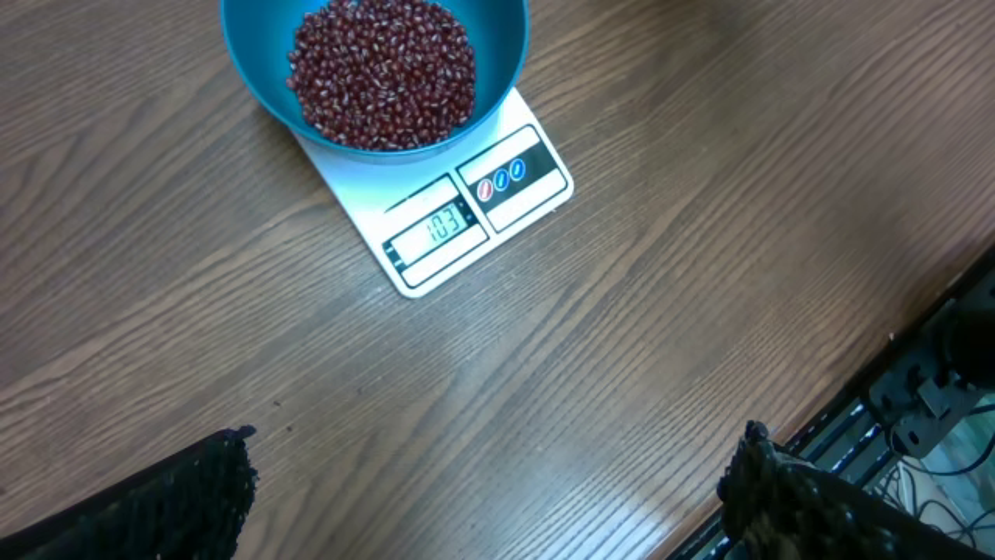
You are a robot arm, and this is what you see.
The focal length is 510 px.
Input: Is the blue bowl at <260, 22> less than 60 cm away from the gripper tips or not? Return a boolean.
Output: true
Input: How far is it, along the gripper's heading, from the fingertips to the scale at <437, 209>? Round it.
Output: Approx. 27 cm.
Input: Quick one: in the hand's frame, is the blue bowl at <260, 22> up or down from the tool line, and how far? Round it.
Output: It's 8 cm up.
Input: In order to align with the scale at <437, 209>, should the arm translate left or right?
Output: It's left for the scale at <437, 209>.
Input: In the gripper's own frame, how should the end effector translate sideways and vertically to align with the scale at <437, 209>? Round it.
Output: You'd move 4 cm left and 4 cm down.
